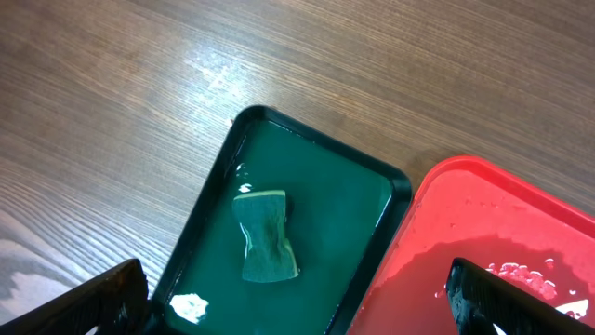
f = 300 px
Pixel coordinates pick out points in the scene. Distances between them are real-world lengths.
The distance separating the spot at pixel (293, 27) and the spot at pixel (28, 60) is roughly 0.306 m.
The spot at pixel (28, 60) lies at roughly 0.343 m from the camera.
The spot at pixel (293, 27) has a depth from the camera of 0.334 m.
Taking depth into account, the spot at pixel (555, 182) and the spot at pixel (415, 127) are 0.161 m apart.
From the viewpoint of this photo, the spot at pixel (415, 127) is 0.327 m away.
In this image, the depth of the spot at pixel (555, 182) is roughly 0.320 m.
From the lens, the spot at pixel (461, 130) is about 0.325 m away.
